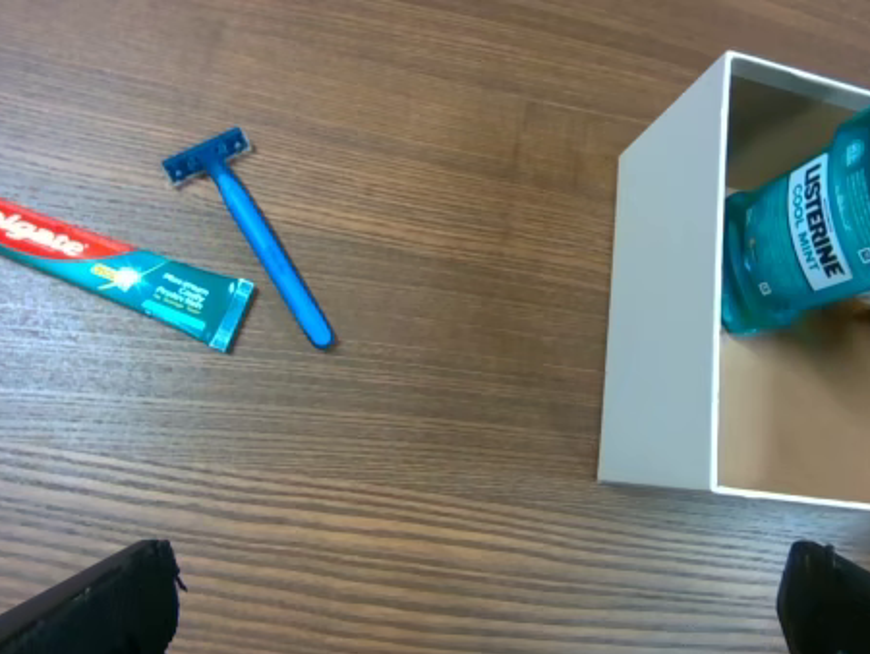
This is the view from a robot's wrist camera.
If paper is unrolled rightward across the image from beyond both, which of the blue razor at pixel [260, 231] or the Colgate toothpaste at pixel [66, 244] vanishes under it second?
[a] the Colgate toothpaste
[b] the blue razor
[b] the blue razor
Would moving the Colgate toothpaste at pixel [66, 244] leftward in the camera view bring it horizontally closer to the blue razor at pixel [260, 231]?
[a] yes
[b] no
[b] no
